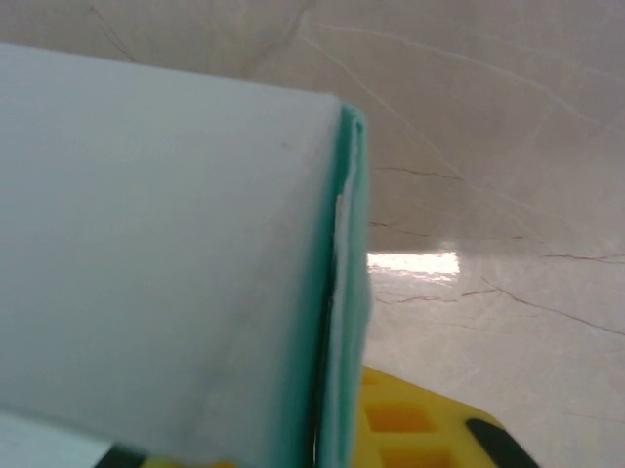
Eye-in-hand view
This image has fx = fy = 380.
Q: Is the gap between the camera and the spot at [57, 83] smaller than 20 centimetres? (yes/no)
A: yes
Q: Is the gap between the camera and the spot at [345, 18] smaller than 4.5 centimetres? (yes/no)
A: no
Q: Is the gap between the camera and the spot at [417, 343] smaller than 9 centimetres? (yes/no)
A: no
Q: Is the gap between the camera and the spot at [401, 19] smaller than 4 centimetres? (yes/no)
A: no
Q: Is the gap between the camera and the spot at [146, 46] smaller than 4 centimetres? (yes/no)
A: no
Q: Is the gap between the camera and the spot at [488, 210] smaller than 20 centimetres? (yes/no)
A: yes
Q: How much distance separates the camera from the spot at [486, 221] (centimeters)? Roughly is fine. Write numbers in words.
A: ten centimetres
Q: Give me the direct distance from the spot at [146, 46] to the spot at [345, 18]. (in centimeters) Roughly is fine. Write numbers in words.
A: five centimetres
